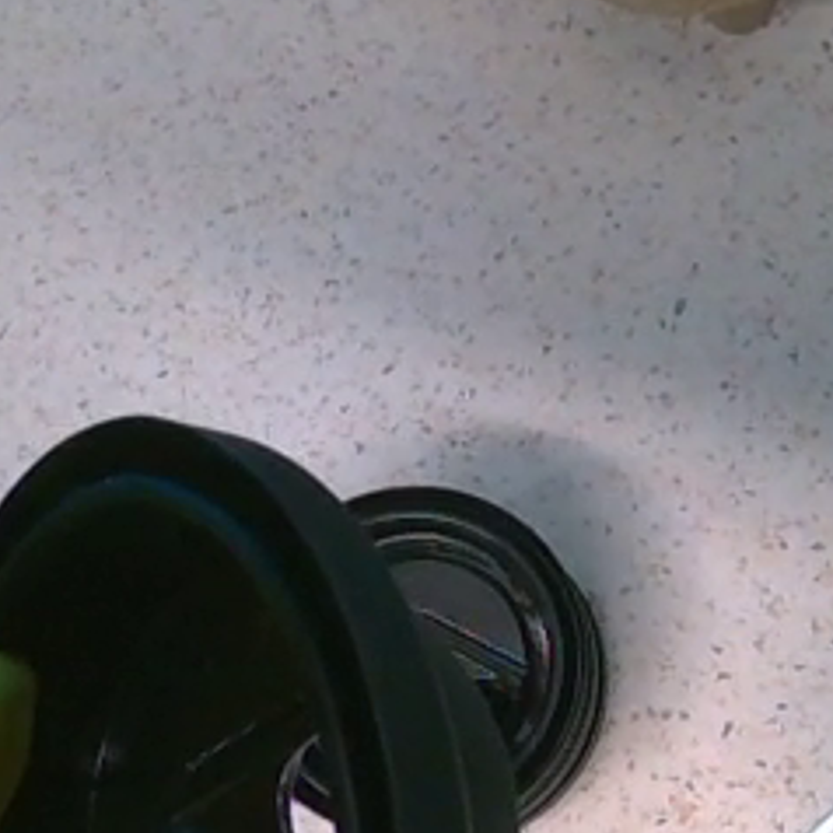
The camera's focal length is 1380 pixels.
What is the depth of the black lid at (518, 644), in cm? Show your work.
Real size ≈ 7.9 cm
Endpoints: (432, 489), (584, 761)
Size in pixels = √((584 - 432)² + (761 - 489)²) = 312 px
Depth = focal length · real size / size in pixels = 1380 · 7.9 / 312 = 34.9 cm
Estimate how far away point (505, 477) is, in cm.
41.2
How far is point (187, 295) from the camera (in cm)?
49.1
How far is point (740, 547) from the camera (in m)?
0.372
